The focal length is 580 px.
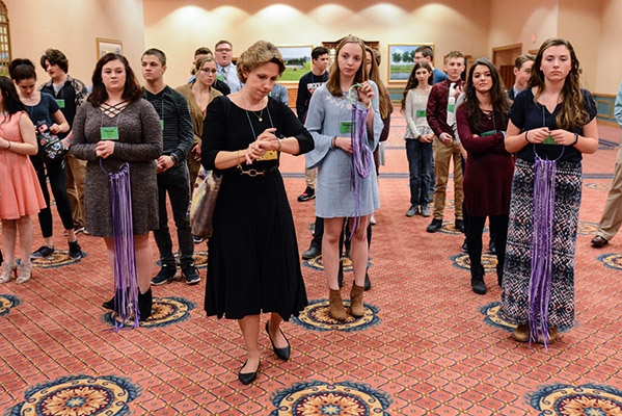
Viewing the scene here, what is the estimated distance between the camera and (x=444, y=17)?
74.6ft

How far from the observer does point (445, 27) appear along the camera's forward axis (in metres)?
22.8

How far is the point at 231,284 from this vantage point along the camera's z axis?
2.83 m

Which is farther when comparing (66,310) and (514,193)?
(66,310)

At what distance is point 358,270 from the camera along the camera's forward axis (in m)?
3.74

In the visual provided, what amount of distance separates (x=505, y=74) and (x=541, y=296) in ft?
63.4

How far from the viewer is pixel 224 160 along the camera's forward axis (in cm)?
269

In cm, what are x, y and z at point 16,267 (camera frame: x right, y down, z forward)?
(-234, 47, 463)

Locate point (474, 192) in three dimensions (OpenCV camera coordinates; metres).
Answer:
(1.14, -0.11, 4.08)

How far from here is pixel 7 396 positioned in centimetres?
282

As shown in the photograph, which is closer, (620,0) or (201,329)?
(201,329)

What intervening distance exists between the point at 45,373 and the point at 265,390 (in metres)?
1.18

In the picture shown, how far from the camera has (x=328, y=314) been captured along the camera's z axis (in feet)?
12.6

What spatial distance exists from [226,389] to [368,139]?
1712mm

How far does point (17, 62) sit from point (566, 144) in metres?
4.50

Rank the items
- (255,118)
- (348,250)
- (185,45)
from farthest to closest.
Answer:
(185,45)
(348,250)
(255,118)

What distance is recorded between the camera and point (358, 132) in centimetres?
349

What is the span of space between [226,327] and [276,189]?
1187 millimetres

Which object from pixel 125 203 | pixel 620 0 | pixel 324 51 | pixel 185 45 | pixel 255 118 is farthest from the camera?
pixel 185 45

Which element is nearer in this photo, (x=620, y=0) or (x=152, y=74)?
(x=152, y=74)

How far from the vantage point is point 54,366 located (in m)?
3.14

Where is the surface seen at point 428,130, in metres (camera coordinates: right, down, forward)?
(1.29, -0.85, 6.44)

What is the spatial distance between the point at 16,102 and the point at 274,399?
3.09 meters
